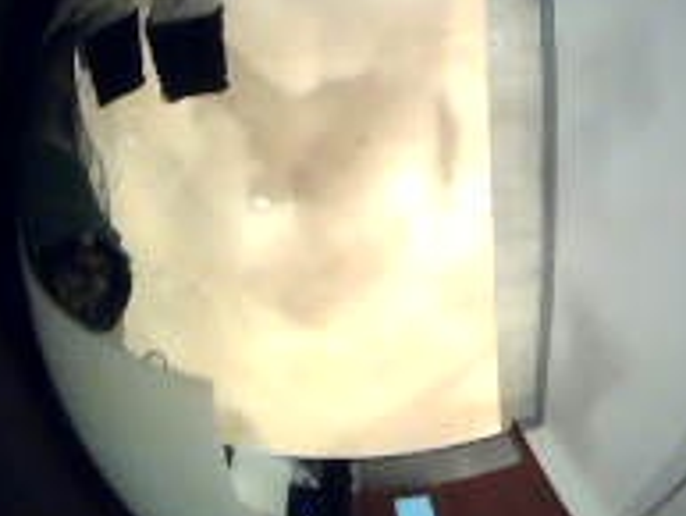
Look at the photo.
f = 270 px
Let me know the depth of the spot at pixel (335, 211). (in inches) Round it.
Approximately 8in
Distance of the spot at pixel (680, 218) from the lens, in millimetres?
Approximately 212mm
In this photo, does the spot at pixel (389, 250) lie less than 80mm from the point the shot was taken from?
No
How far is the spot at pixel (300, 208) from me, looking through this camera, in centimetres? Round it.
Approximately 20cm
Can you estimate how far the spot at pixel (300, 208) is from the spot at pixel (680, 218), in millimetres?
Approximately 624mm
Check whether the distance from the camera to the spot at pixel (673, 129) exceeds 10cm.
Yes
